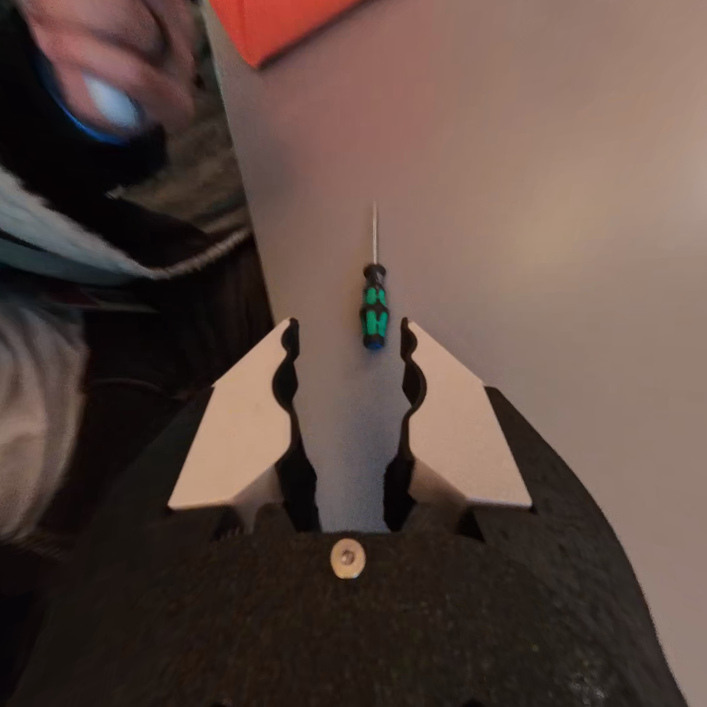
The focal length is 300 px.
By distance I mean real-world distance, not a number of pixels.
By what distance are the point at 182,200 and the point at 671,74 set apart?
1.506 ft

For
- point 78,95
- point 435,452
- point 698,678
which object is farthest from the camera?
point 78,95

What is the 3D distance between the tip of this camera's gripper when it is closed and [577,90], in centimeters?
30.0

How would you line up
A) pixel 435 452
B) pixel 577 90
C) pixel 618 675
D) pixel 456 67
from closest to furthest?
pixel 618 675, pixel 435 452, pixel 577 90, pixel 456 67

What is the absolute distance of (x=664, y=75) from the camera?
0.762ft

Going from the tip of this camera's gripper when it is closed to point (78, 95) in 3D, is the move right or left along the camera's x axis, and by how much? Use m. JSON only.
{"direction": "left", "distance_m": 0.151}

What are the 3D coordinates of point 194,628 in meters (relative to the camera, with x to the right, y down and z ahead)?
(-0.023, 0.039, 0.042)

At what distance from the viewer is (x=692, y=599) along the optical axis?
13.0 cm

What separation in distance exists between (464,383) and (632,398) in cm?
13.8

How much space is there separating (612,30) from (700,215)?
0.706ft

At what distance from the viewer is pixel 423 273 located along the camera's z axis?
0.231 metres

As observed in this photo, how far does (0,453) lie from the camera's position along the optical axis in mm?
196

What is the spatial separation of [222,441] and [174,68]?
0.722 ft

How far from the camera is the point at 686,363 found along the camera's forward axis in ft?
0.530

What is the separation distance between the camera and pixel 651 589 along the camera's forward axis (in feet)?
0.442

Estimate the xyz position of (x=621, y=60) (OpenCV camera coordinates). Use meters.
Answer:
(0.226, -0.247, 0.250)

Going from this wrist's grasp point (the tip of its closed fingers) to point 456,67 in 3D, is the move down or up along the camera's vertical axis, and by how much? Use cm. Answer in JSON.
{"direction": "up", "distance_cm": 28.2}

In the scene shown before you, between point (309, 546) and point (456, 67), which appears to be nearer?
point (309, 546)

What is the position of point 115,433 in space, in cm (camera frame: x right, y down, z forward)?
(-18.9, 6.3, 23.5)

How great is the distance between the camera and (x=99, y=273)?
1.014 ft

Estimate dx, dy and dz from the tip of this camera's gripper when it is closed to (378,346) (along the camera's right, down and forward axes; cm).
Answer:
(1.8, 1.0, 5.4)

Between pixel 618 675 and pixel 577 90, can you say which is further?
pixel 577 90

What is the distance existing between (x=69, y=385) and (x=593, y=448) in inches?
14.76

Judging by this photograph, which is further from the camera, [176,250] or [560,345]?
[176,250]

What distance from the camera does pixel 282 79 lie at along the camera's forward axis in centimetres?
40.2

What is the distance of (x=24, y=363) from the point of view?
231 millimetres

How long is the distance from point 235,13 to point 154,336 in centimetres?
42.5
